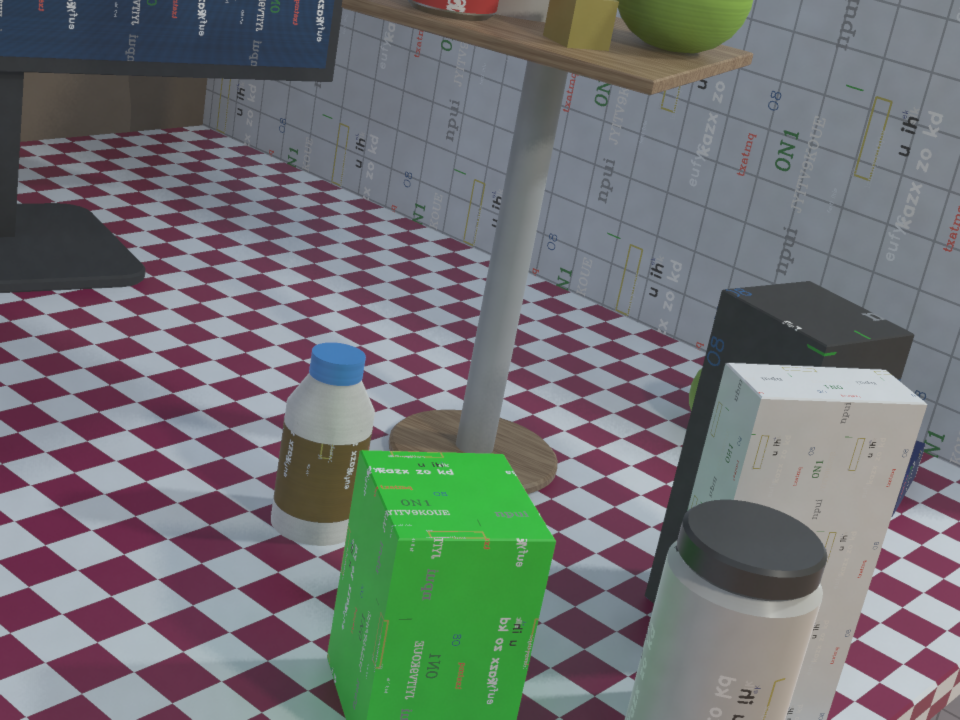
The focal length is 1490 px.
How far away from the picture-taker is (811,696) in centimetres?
75.4

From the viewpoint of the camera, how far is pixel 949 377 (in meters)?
1.100

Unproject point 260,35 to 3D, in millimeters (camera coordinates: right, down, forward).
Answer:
(-178, -264, 1208)

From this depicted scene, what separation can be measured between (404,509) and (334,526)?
0.646ft

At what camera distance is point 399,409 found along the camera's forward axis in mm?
1033

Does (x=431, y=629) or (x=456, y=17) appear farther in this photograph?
(x=456, y=17)

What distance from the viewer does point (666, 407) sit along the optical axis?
1.117 metres

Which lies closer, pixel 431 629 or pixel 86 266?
pixel 431 629

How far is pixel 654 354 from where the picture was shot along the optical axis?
1214 millimetres

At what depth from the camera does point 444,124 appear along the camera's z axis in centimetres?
137.8

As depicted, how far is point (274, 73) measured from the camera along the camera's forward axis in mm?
1230

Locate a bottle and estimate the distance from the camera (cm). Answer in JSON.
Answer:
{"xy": [322, 447], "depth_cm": 82.2}

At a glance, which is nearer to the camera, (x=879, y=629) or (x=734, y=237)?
(x=879, y=629)

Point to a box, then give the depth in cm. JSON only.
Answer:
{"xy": [437, 588], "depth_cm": 64.9}

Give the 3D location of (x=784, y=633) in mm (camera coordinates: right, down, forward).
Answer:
(128, 115, 625)

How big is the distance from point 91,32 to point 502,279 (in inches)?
16.69

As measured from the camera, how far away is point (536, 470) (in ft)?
3.165

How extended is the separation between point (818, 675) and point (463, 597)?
0.209 metres

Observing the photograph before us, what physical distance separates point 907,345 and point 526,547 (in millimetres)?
251
